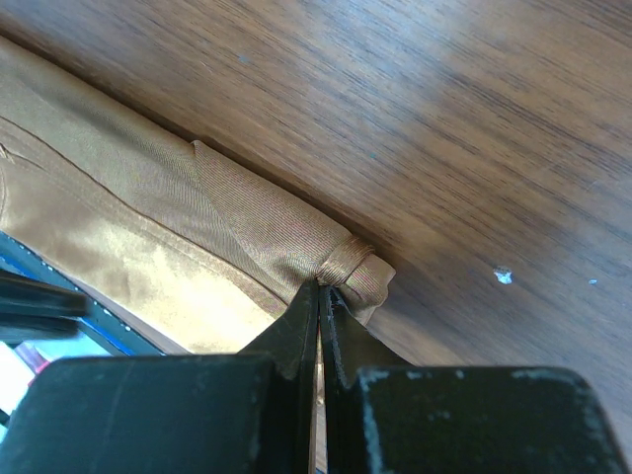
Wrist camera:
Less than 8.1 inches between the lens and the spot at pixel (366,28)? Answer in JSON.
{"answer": true}
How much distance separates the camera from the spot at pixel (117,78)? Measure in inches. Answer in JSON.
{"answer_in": 6}
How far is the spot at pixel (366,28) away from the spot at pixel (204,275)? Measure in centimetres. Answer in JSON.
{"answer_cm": 14}
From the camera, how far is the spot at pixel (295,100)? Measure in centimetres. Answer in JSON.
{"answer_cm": 11}
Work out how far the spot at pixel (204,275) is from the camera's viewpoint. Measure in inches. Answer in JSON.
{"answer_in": 8}
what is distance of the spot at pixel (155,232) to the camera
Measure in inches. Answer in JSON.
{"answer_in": 7}
